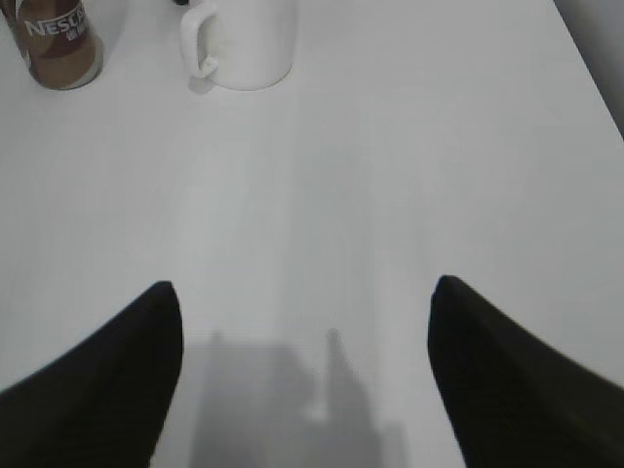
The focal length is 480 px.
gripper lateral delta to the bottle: left 178 millimetres
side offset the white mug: left 42 millimetres
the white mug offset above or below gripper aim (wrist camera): up 47 millimetres
